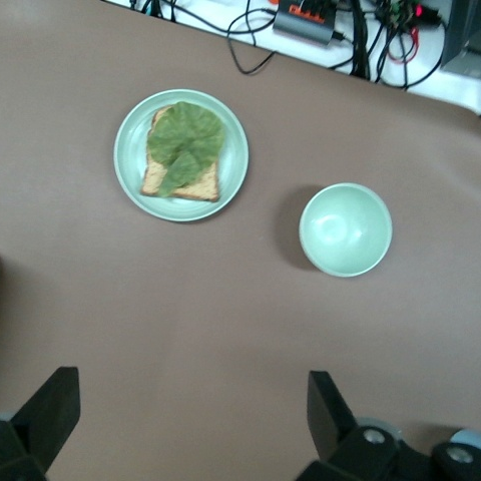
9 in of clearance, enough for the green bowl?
Yes.
